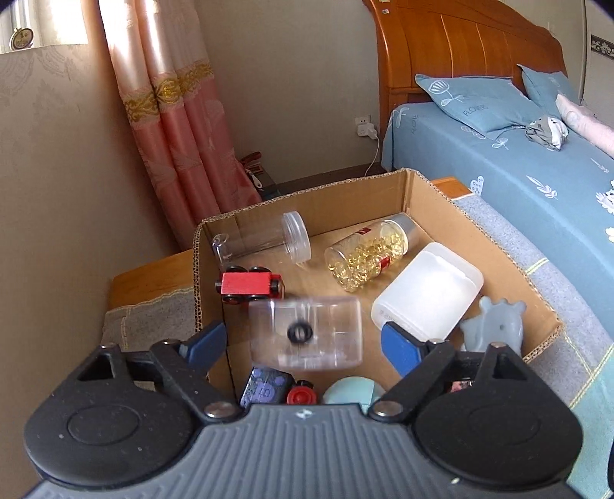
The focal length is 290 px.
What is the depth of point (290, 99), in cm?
113.9
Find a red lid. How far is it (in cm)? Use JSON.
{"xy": [301, 395], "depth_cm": 17.7}
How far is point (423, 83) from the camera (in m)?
0.992
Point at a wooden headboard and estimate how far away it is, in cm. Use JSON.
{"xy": [442, 38], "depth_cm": 91.9}
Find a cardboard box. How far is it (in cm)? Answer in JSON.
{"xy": [333, 210], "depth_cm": 32.5}
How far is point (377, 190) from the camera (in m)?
0.324
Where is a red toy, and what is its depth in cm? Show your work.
Position in the image: (240, 285)
Edges: (215, 287), (281, 278)
Size in the image = √((281 − 215)² + (287 − 278)²) = 67 px
True size ≈ 5.6 cm
Distance from the camera = focal length × true size ÷ size in the image = 290 × 5.6 ÷ 67 = 24.2 cm
